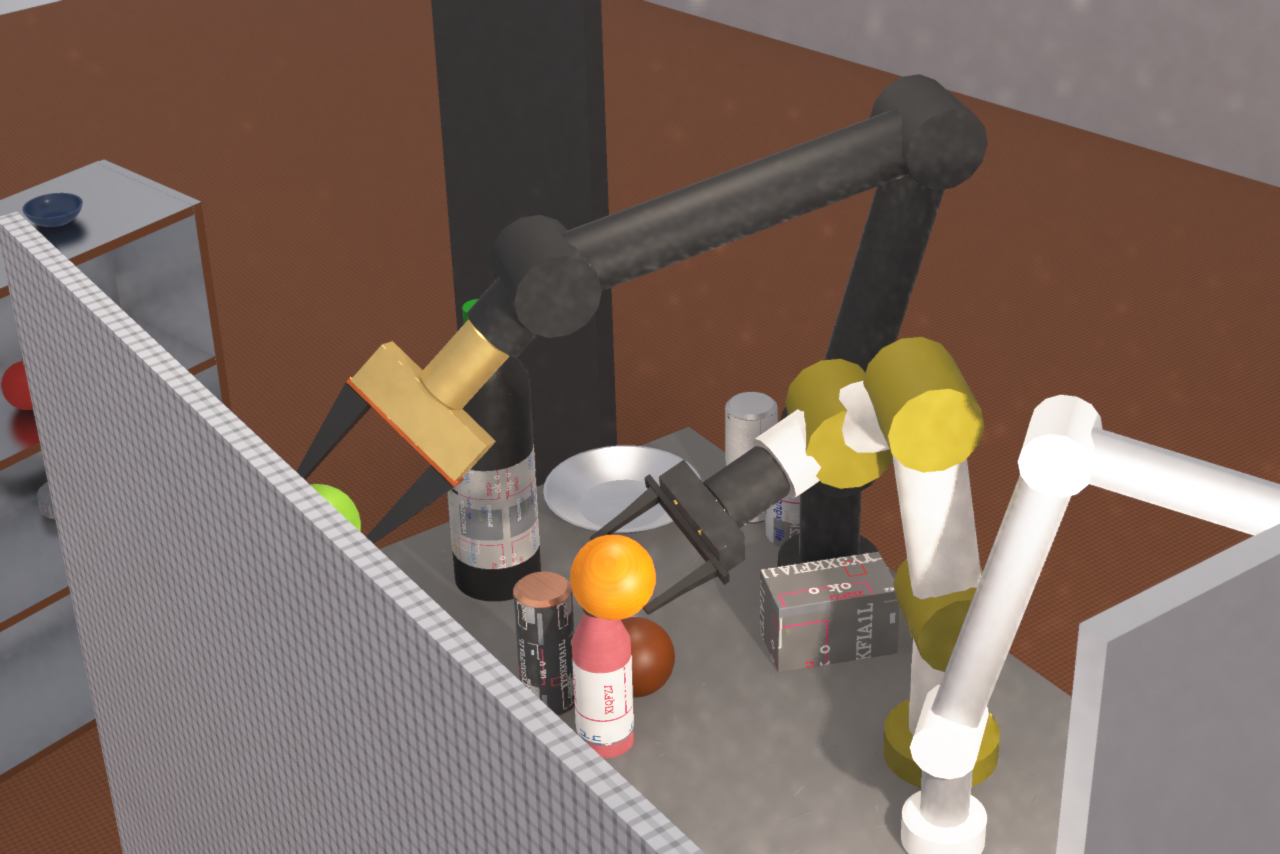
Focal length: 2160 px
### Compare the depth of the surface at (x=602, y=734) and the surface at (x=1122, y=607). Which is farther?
surface at (x=602, y=734)

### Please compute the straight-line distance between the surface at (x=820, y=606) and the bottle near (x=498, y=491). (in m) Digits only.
0.33

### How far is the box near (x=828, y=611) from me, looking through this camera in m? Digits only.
2.02

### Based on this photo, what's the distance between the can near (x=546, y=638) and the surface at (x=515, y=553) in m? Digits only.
0.20

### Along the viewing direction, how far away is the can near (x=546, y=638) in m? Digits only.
1.95

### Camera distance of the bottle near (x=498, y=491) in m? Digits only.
2.09

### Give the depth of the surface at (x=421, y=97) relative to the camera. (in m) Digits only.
5.59

